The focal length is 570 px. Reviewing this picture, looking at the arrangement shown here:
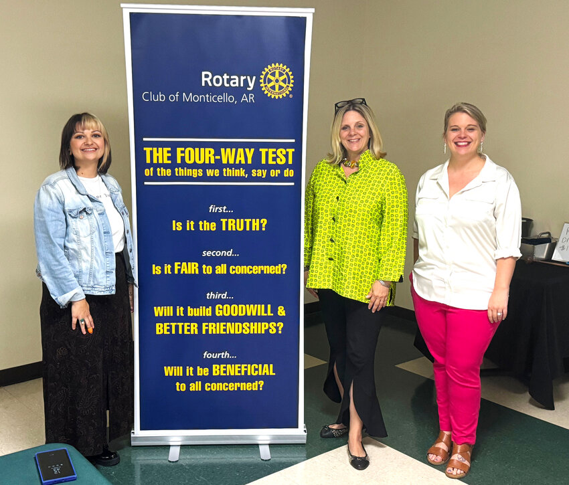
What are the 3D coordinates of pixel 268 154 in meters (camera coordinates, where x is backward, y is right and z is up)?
(-2.53, -0.07, 0.39)

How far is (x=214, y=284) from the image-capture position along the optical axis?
8.57 ft

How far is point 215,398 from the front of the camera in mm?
2682

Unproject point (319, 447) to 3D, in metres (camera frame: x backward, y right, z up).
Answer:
(-2.72, 0.17, -0.98)

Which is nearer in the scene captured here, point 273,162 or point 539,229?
point 273,162

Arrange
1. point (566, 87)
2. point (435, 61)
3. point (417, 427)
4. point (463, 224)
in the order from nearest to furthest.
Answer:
point (463, 224) → point (417, 427) → point (566, 87) → point (435, 61)

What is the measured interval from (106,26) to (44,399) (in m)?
2.24

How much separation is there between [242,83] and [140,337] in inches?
48.9

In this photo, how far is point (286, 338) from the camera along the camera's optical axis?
268cm

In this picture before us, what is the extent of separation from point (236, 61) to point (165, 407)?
1.61m

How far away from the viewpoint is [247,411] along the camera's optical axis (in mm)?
2703

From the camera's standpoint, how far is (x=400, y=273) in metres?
2.43

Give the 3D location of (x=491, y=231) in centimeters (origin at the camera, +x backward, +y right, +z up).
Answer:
(-239, 87, 5)

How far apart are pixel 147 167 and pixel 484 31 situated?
281 centimetres

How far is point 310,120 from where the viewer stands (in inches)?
183

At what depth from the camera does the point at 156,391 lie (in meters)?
2.66

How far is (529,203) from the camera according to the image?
3.91 m

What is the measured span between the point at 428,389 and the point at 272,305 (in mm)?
1364

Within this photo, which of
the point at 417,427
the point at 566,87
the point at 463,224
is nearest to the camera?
the point at 463,224

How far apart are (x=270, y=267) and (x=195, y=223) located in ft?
1.31

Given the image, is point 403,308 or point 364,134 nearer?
point 364,134

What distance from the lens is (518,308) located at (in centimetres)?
325
